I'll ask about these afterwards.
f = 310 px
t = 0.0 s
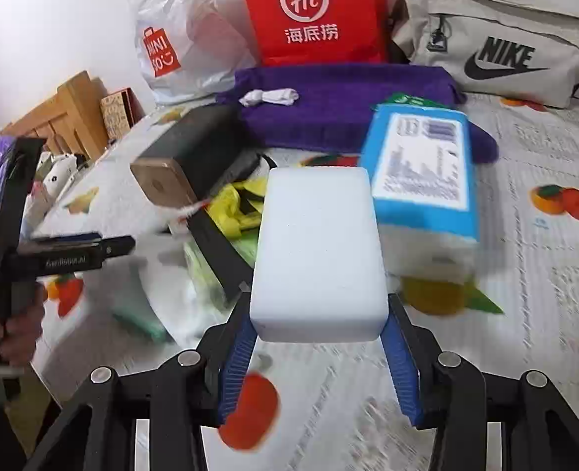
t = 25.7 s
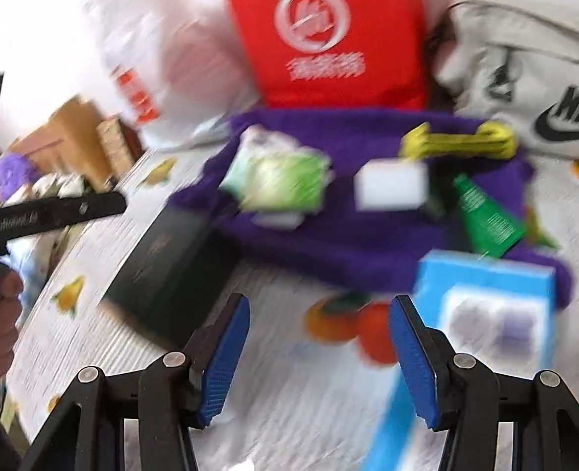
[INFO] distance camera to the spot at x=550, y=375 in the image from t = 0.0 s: 12.6 centimeters
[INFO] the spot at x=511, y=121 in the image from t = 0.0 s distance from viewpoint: 31.3 centimeters
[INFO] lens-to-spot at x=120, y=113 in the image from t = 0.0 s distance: 83.2 centimeters
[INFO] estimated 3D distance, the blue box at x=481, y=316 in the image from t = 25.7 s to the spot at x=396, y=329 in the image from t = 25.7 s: 7.5 centimeters
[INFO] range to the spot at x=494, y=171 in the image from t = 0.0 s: 25.9 centimeters
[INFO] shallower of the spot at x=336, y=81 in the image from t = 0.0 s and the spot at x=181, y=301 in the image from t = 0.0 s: the spot at x=181, y=301 in the image from t = 0.0 s
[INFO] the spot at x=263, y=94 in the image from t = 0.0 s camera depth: 45.2 centimeters
